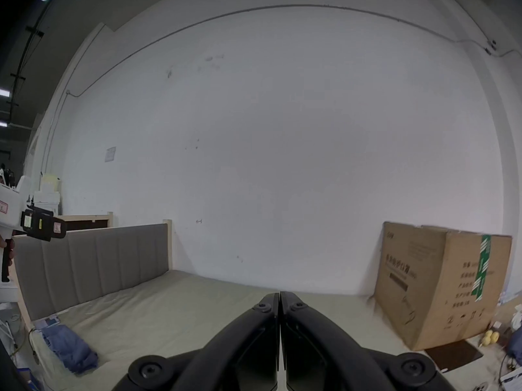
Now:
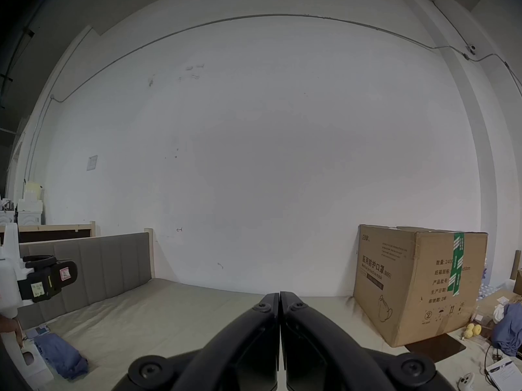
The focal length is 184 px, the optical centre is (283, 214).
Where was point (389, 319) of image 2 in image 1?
[411, 322]
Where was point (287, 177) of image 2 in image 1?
[311, 170]
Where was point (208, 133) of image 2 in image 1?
[230, 124]
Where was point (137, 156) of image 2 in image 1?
[156, 147]
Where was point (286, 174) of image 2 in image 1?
[310, 167]
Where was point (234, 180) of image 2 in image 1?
[256, 172]
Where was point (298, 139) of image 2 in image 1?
[323, 131]
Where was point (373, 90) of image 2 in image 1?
[398, 84]
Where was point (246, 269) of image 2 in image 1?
[266, 264]
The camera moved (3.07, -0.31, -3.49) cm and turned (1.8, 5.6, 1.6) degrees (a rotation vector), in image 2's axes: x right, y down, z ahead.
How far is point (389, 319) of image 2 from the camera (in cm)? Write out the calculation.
Match in image 1: (411, 322)
Lens distortion: too large to triangulate
Estimated depth: about 63.6 cm
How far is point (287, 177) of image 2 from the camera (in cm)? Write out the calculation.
Match in image 1: (311, 170)
Lens distortion: small
With the camera's turn undone = (311, 170) rotated by (-1.8, -5.6, -1.6) degrees = (292, 176)
Shift in x = 292 - 287 = 5 px, too small to triangulate
Estimated depth: about 118.0 cm
